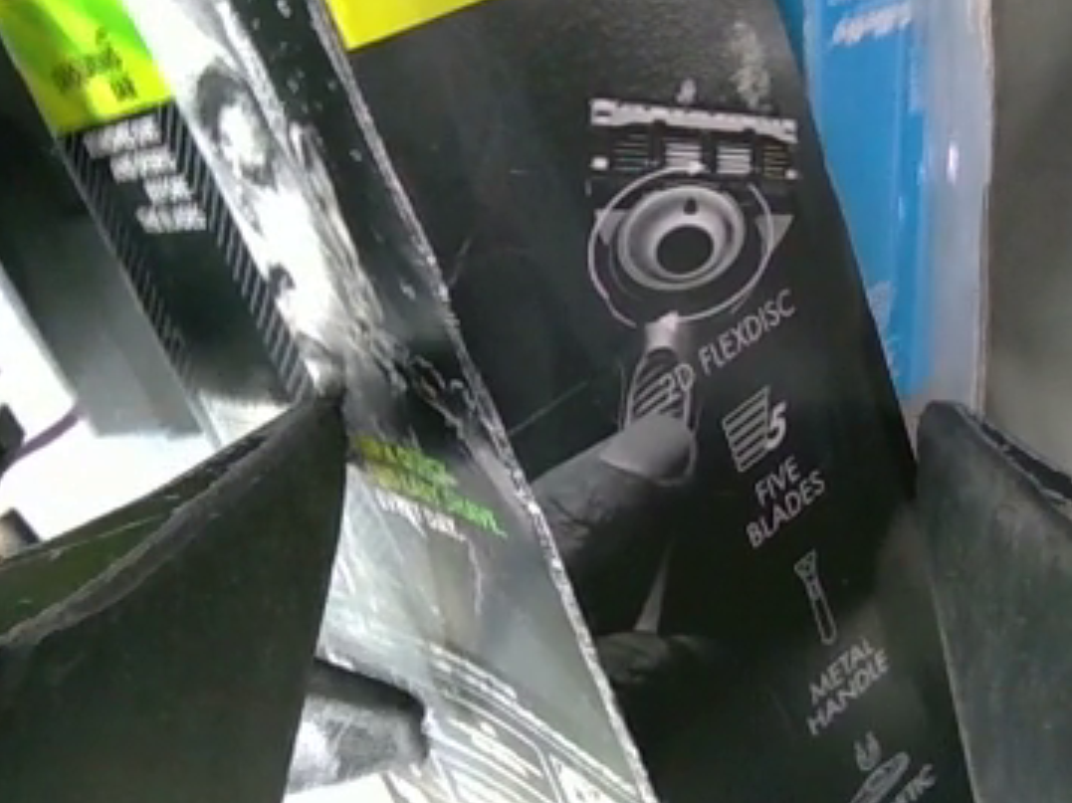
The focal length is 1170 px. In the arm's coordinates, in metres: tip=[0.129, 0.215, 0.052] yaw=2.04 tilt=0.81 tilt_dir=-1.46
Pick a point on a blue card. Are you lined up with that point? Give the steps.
Blue card: pixel (885, 111)
Going straight down, the gripper lands at: (630, 425)
Gap right in the image ≈ 0.011 m
Gap up in the image ≈ 0.037 m
Image right, in the arm's axes = (cos(yaw), sin(yaw)) = (cos(2.04), sin(2.04)) = (-0.452, 0.892)
Image up, in the arm's axes = (-sin(yaw), cos(yaw)) = (-0.892, -0.452)
Move = gap right × image right + gap up × image up = 0.011 × (-0.452, 0.892) + 0.037 × (-0.892, -0.452) = (-0.038, -0.007) m
Target = tip + move = (0.129, 0.215) + (-0.038, -0.007) = (0.091, 0.208) m
Length of the move = √((-0.038)² + (-0.007)²) = 0.039 m
Lined up (within 0.02 m)? 0.039 ≥ 0.02, so no
